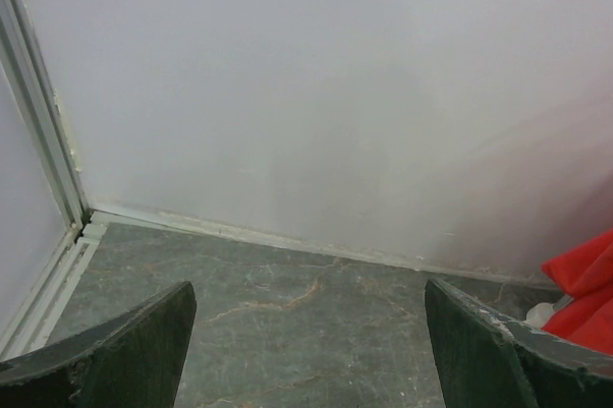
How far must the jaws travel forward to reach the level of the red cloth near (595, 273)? 17.3 centimeters from the fingertips.
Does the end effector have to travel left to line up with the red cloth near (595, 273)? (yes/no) no
